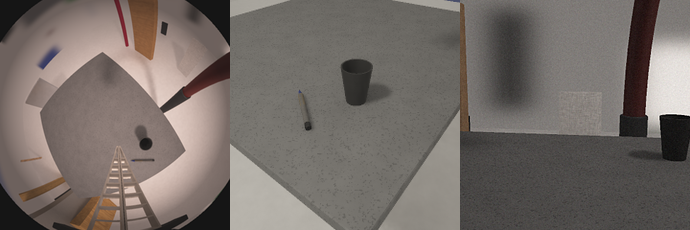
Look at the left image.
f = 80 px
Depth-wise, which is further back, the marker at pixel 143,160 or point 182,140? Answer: point 182,140
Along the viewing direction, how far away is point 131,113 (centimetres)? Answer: around 47.1 centimetres
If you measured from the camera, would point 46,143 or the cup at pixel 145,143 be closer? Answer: the cup at pixel 145,143
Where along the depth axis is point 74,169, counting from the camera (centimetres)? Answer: around 49.6 centimetres
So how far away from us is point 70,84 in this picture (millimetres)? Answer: around 623 millimetres
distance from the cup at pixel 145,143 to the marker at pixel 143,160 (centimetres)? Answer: around 10.0 centimetres
